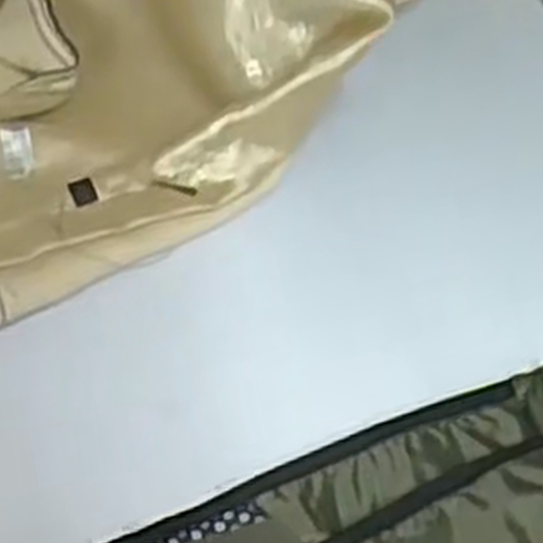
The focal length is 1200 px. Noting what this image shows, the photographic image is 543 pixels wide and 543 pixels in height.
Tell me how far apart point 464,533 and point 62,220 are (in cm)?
29.8

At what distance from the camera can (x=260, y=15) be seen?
2.330 feet

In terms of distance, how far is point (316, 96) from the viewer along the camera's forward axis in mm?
713

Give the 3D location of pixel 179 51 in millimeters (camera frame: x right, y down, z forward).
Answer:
(-58, -138, 765)

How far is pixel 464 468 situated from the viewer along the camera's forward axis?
2.019ft

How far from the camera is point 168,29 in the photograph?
0.760 meters

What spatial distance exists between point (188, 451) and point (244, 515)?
0.046m

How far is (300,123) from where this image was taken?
724 mm

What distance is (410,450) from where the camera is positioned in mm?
626

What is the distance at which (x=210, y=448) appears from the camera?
620 mm

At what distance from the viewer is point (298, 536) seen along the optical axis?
1.920 feet

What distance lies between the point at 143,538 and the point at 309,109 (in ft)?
0.908

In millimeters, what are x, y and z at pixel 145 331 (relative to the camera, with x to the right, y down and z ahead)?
(-70, 33, 668)

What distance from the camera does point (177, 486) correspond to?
60.4 cm

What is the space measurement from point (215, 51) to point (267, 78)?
0.036 meters

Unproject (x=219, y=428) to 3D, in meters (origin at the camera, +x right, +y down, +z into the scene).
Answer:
(-0.028, 0.083, 0.630)

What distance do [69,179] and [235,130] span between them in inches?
4.24

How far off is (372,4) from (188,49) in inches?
4.99
